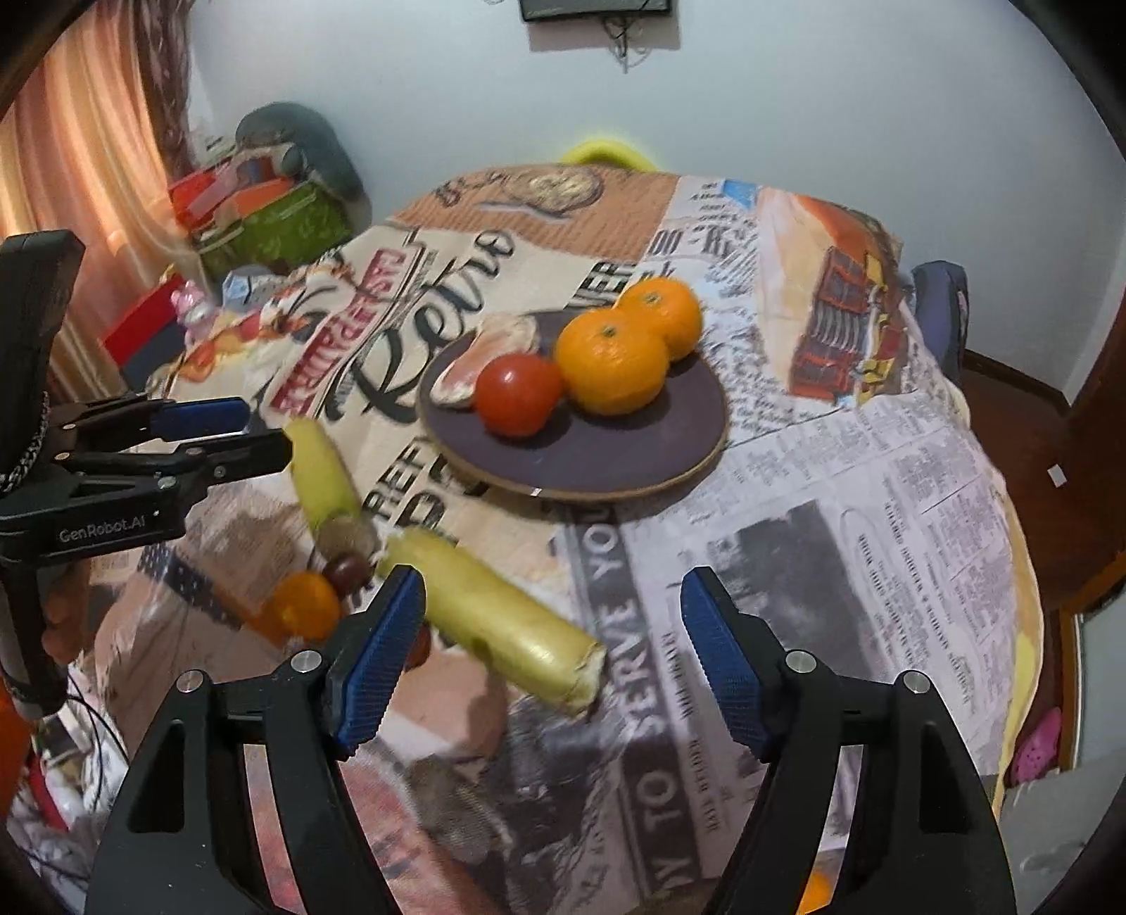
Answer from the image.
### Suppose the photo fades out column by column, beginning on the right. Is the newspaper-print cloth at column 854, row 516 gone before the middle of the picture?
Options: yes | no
yes

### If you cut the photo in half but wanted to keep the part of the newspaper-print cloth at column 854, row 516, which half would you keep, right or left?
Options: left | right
right

